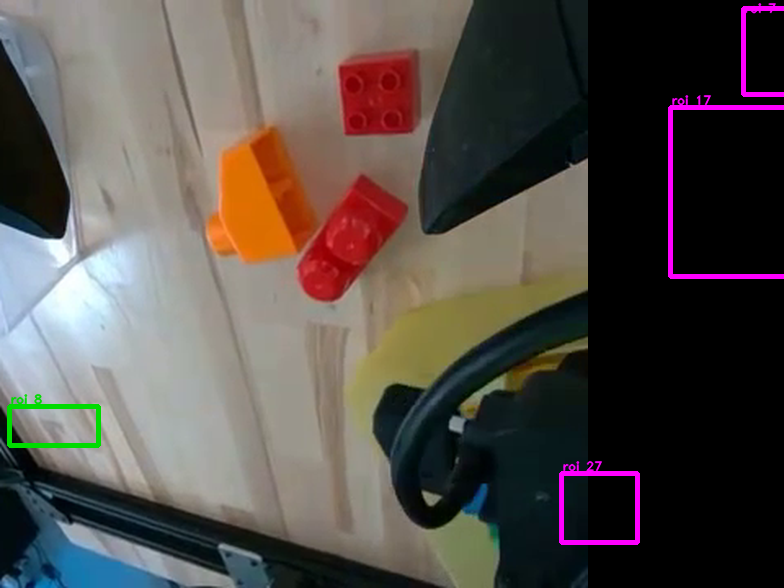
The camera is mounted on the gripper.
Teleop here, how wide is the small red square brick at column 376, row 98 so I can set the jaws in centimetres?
3.5 centimeters.
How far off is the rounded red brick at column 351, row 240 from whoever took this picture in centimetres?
26.0 centimeters.
